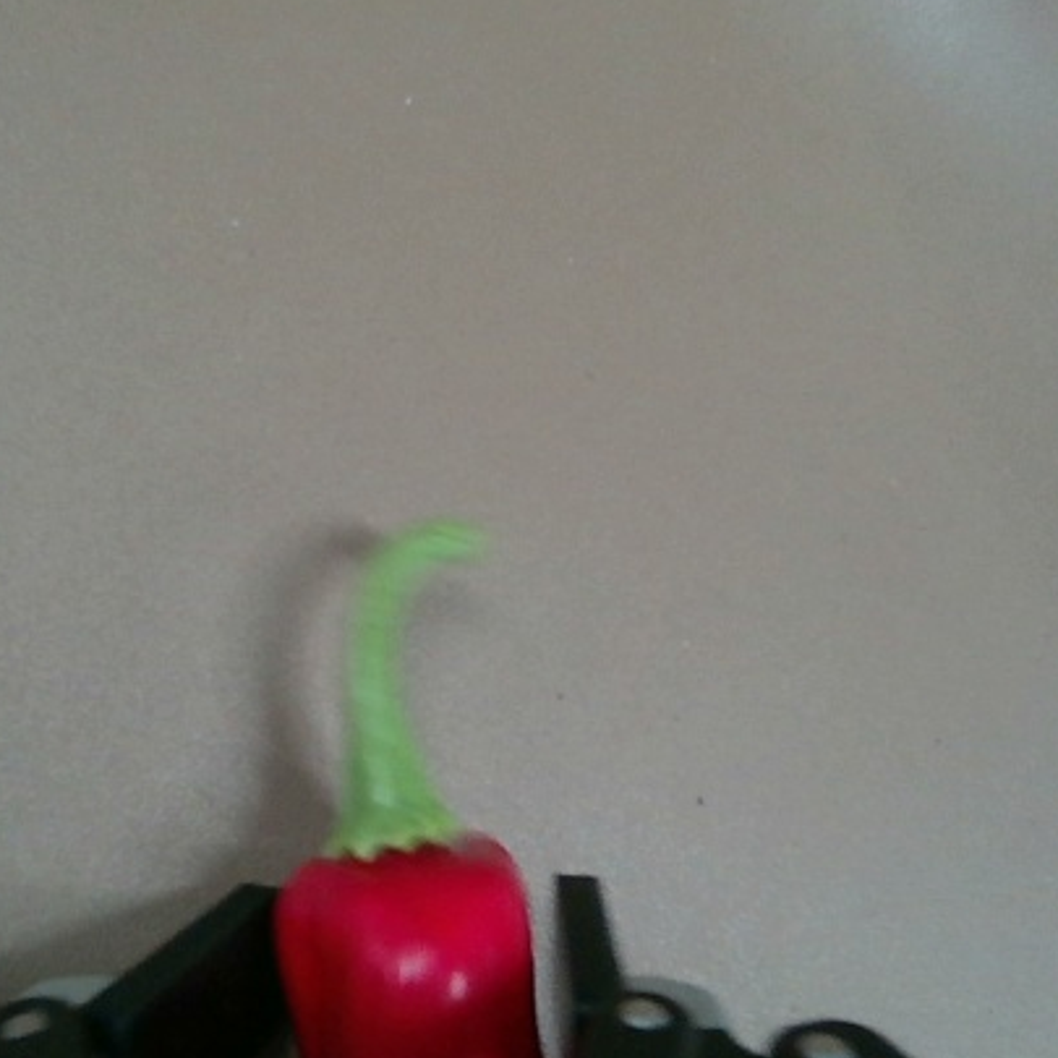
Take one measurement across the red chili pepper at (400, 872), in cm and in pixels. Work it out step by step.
Physical span ~ 2.9 cm
Endpoints: (284, 889), (511, 857)
Apparent span = sqrt((511 - 284)**2 + (889 - 857)**2) = 229 px
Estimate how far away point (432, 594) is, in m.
0.17
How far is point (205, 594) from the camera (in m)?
0.15
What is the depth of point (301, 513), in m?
0.16
